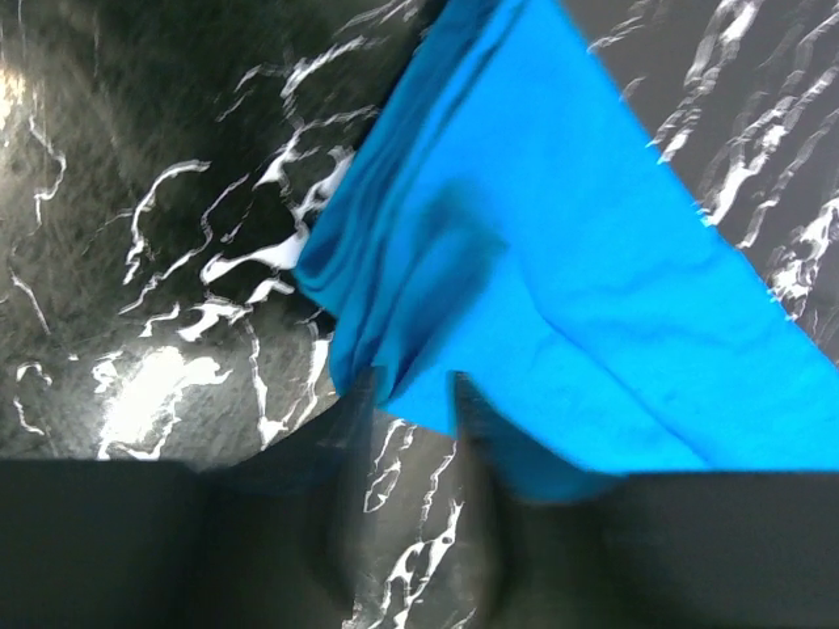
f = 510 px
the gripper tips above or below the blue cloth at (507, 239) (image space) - below
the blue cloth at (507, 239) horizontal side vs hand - right
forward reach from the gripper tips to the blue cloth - 60 mm
